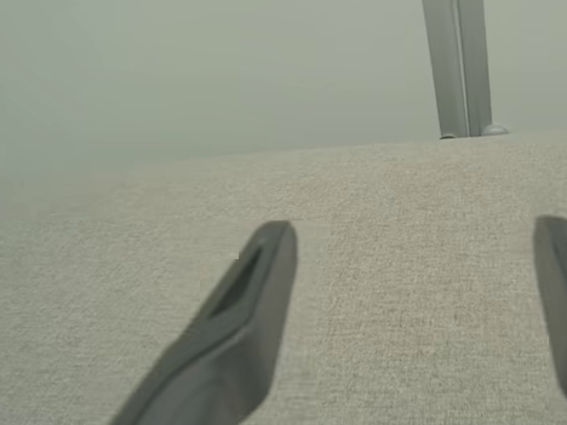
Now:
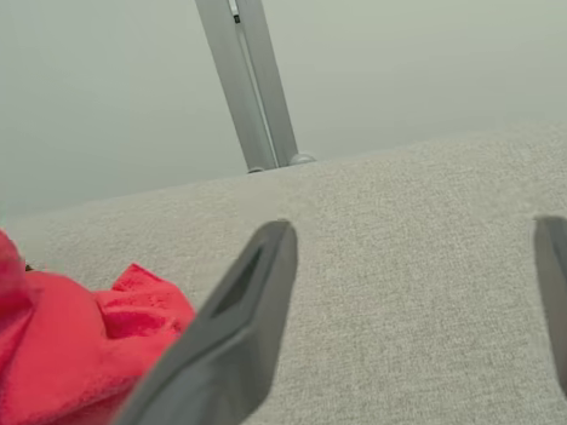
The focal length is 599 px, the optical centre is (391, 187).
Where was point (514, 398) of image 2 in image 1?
out of view
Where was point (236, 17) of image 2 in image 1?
out of view
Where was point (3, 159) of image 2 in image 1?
[220, 101]
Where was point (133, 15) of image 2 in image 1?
out of view
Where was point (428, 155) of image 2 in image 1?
out of view
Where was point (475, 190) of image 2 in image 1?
out of view
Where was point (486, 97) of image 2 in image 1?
out of view
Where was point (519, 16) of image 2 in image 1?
out of view
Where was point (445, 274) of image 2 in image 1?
out of view
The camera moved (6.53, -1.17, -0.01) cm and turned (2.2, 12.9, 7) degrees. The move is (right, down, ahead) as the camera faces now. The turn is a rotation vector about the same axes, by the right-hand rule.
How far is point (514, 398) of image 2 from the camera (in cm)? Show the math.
Match in image 1: out of view, so can't triangulate
Depth ≈ 24.3 cm
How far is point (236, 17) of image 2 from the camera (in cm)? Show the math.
Match in image 1: out of view, so can't triangulate
Depth ≈ 67.1 cm
